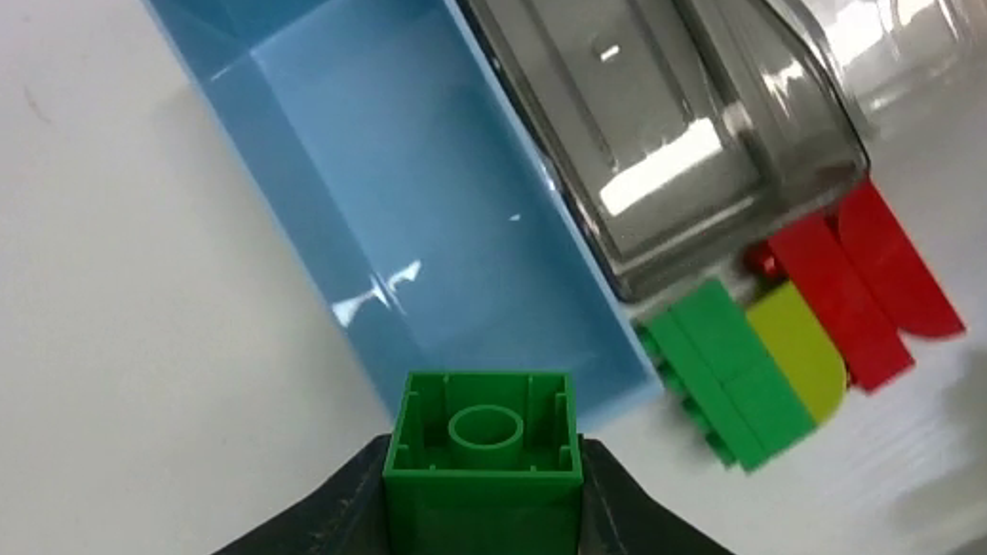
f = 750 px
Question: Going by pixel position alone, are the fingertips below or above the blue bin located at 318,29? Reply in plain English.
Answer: The fingertips appear below the blue bin located at 318,29 in the image.

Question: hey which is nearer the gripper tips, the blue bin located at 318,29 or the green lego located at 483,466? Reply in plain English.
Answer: The green lego is closer.

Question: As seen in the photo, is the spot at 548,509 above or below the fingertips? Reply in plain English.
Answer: The spot at 548,509 appears below the fingertips in the photo.

